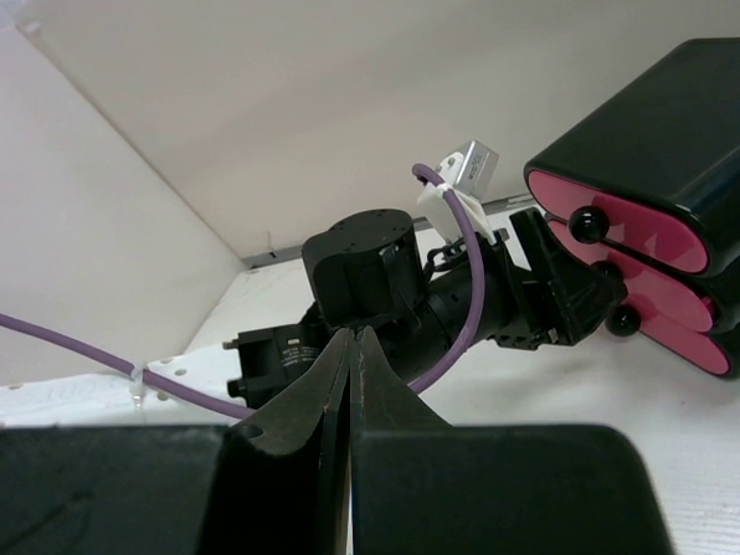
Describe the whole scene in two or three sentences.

A black robot arm with a purple cable stands over a white surface, in front of plain pale walls. On the right is a stack of glossy black units with pink fronts and round black knobs. Dark gripper fingers fill the bottom of the view.

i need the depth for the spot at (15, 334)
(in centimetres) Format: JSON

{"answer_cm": 73.7}

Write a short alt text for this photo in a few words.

Black robot arm beside stacked drawers

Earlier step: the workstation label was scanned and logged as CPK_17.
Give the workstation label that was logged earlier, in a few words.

CPK_17

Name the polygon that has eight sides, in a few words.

An octagon

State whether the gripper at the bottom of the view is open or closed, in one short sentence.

The gripper looks closed or almost closed.

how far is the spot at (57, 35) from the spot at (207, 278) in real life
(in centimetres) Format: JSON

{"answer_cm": 49.2}

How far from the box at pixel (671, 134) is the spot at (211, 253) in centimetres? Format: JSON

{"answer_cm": 88.2}

